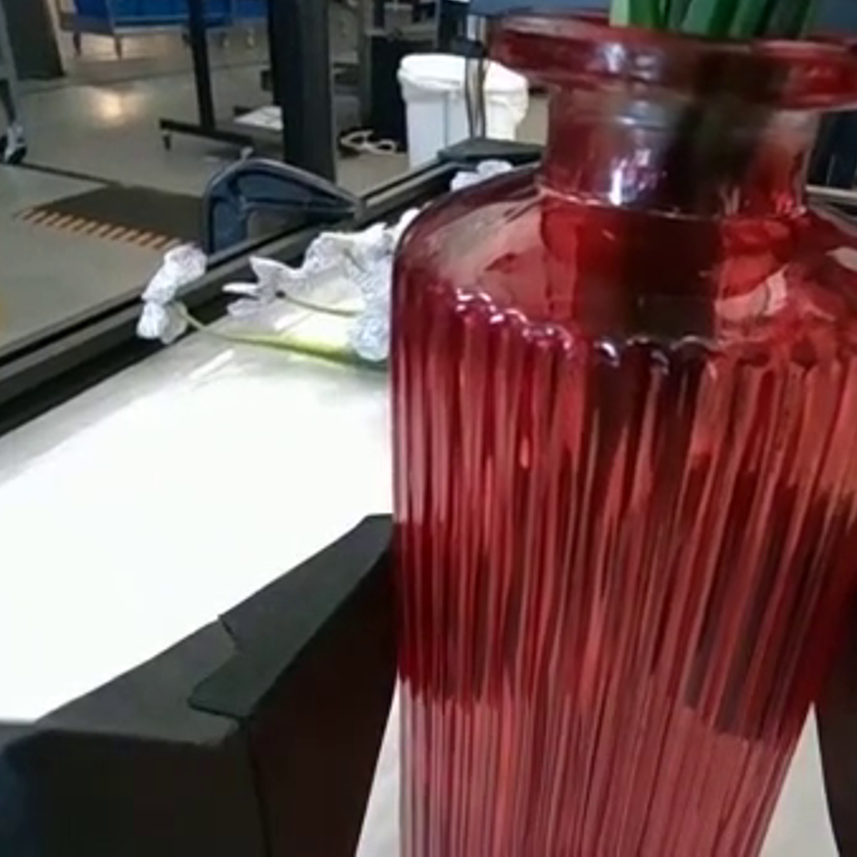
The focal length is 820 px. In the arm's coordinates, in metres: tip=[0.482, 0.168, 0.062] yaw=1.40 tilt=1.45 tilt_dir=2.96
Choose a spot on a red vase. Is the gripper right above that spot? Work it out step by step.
Red vase: at (650, 456)
Going straight down, the gripper lands: below the picture
Offset right in the picture ≈ 0.001 m
Offset up in the picture ≈ -0.028 m (measured in the arm's xy plane; from this camera angle, the point appears above the landing spot)
Picture right, in the arm's axes = (cos(yaw), sin(yaw)) = (cos(1.40), sin(1.40)) = (0.170, 0.985)
Picture up, in the arm's axes = (-sin(yaw), cos(yaw)) = (-0.985, 0.170)
Move = offset right * picture right + offset up * picture up = 0.001 * (0.170, 0.985) + (-0.028) * (-0.985, 0.170) = (0.028, -0.004) m
Target = tip + move = (0.482, 0.168) + (0.028, -0.004) = (0.510, 0.164) m
Length of the move = sqrt(0.028^2 + (-0.004)^2) = 0.028 m
Lined up (within 0.02 m)? 0.028 >= 0.02, so no
